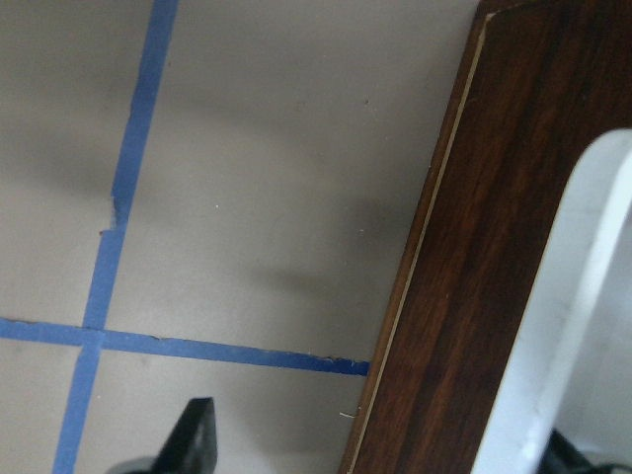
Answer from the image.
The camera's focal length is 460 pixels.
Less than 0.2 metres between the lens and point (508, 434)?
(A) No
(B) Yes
(B) Yes

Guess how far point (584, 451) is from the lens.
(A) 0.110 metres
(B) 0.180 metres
(B) 0.180 metres

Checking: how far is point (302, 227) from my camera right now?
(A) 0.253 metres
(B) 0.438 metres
(A) 0.253 metres

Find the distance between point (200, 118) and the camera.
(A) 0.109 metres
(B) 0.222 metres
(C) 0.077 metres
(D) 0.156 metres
(B) 0.222 metres

